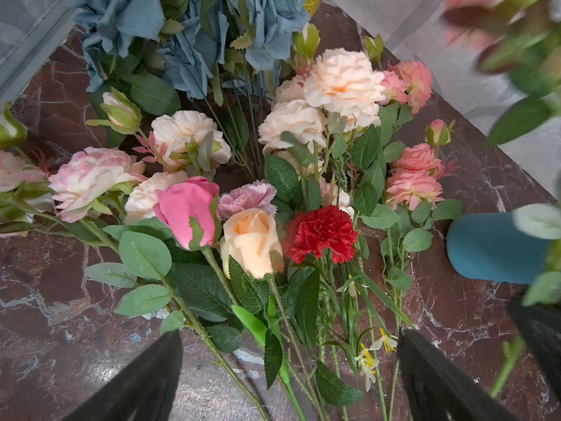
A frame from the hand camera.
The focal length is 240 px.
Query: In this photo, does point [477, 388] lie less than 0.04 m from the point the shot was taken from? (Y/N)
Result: N.
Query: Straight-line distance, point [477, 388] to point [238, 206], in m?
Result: Around 0.191 m.
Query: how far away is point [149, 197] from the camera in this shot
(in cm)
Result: Around 21.1 cm.
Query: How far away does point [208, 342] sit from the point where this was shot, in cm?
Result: Around 24.5 cm.
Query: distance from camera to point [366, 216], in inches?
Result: Around 11.1 in.
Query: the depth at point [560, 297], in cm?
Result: Around 14.6 cm.
